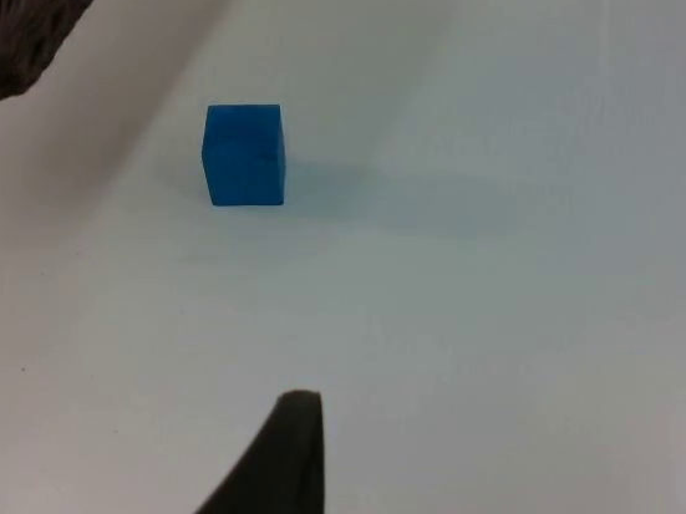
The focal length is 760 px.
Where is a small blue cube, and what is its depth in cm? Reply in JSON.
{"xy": [242, 143], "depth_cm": 47.3}
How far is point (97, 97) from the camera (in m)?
0.57
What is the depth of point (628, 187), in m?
0.52
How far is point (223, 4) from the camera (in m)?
0.64
